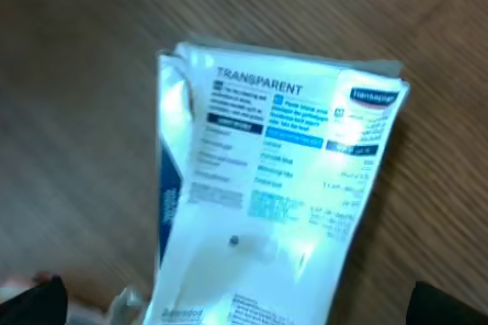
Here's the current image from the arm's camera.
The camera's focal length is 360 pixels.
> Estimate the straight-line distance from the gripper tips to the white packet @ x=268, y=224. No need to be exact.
Approximately 3 centimeters
